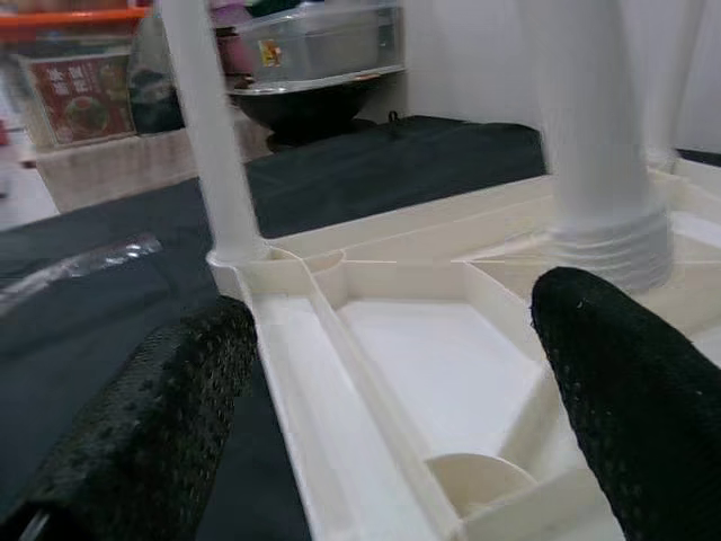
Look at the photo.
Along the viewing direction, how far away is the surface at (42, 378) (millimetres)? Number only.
323
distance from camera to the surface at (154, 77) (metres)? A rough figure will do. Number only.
1.07
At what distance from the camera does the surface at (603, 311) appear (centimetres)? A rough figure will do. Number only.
8
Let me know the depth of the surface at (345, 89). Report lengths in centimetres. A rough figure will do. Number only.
93
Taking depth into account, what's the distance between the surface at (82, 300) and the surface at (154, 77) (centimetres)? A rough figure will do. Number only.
85
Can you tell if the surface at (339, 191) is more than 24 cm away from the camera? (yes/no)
yes
